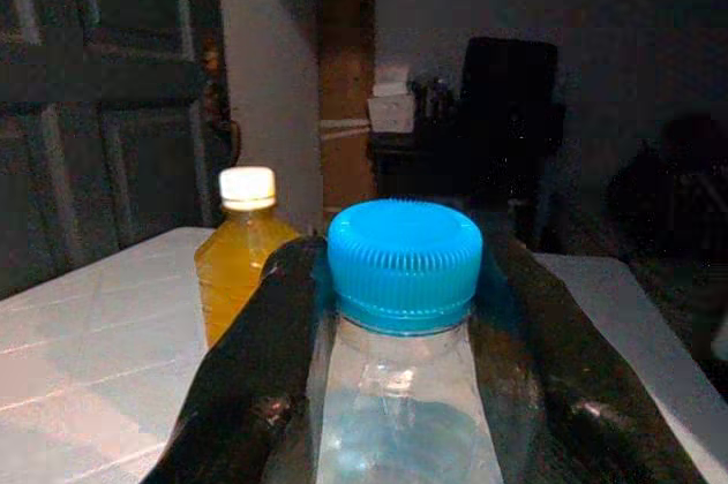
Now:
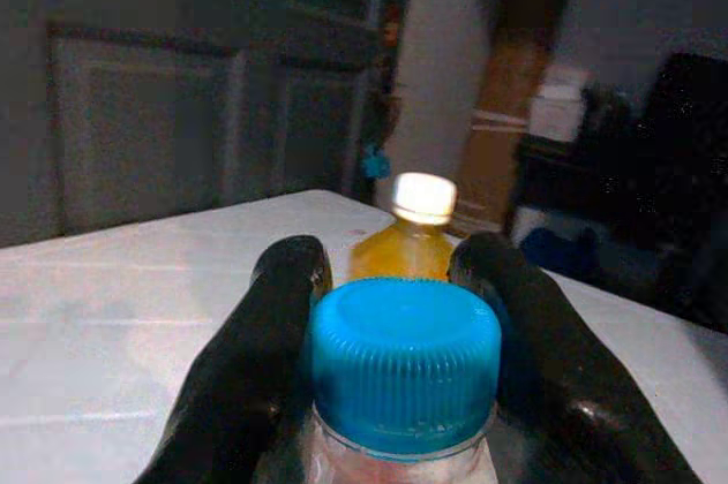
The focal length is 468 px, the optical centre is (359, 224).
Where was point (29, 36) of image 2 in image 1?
out of view
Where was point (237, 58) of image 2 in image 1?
[46, 112]
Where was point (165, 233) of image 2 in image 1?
[6, 315]
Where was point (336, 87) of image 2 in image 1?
[168, 123]
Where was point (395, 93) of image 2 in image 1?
[232, 119]
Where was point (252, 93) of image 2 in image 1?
[74, 146]
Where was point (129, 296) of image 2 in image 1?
out of view
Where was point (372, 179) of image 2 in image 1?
hidden
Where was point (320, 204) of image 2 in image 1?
[185, 240]
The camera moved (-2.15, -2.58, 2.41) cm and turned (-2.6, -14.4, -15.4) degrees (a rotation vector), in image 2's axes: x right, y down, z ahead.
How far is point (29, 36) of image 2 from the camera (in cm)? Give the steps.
In image 1: out of view, so can't triangulate
Depth by eye: about 46.3 cm
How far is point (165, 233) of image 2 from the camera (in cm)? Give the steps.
In image 1: (6, 315)
Lens distortion: small
With the camera's turn undone = (6, 315) rotated by (2.6, 14.4, 15.4) degrees = (157, 214)
Parallax in y = 214 - 233 = -19 px
Pixels from centre = 214 - 224 = -10 px
Depth = (focal length * move down - pixels from centre * move ahead) / parallax = (468 * (-2.58) - (-10) * 2.41) / (-19) = (-1207.44 - (-24.1)) / (-19) = -1183.34 / (-19) = 62.3 cm
